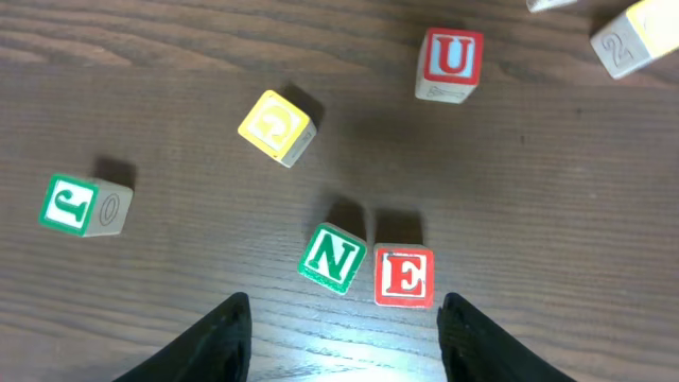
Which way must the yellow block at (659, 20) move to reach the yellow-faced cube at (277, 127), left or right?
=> left
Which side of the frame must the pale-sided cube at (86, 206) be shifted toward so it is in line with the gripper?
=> right
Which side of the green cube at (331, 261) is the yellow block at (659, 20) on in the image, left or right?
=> right
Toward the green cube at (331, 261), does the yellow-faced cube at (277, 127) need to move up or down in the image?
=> down
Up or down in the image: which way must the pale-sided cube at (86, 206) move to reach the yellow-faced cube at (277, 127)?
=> up
